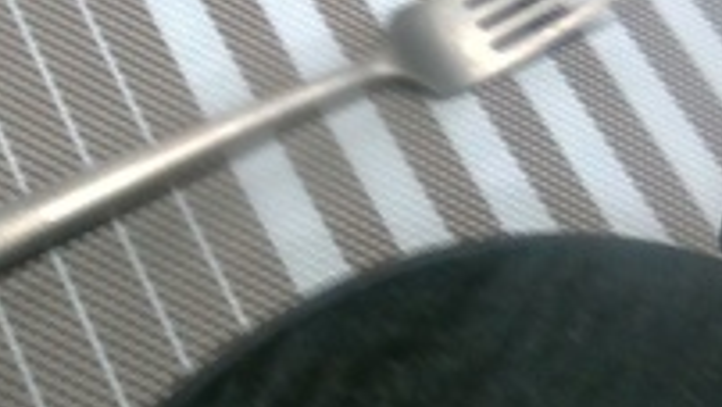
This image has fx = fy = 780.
Input: Where in the image can you see the metal fork? If something is missing from the image, reply N/A.
Output: (305, 91)
